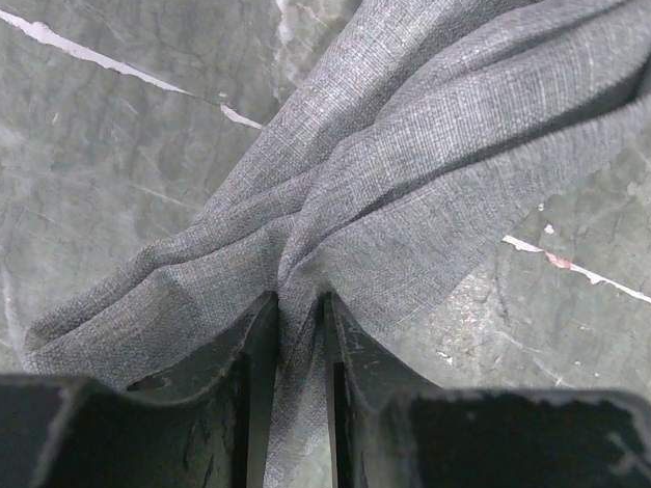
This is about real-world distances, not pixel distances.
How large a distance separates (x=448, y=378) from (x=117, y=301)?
0.120 metres

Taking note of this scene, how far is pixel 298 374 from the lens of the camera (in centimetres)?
15.2

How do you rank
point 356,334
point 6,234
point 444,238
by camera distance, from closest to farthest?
point 356,334 → point 444,238 → point 6,234

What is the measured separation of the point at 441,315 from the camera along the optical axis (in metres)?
0.165

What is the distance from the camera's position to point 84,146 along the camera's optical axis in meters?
0.154

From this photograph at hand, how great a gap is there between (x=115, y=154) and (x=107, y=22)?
1.71 inches

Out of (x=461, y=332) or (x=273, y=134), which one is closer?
(x=273, y=134)

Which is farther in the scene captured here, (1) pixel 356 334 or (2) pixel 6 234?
(2) pixel 6 234

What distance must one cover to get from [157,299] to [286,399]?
0.055m

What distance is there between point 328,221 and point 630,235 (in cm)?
11.1

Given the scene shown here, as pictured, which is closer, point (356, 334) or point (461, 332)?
point (356, 334)

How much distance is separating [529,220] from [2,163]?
0.187 meters

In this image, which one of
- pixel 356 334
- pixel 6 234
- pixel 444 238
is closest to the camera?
pixel 356 334

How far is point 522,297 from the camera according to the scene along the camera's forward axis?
0.164 meters

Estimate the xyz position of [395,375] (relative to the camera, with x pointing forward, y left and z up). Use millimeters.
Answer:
(80, -12, -23)

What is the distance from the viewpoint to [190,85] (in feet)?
0.498

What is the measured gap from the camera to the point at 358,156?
13.1 centimetres

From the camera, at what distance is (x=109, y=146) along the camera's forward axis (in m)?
0.154

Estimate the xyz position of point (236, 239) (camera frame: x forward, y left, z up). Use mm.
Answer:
(149, 30, 2)

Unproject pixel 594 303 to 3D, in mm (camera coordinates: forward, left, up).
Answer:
(165, -99, -22)

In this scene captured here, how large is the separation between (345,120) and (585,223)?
0.309 feet

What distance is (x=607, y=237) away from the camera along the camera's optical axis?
0.528ft

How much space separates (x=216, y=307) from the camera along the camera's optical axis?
0.150m
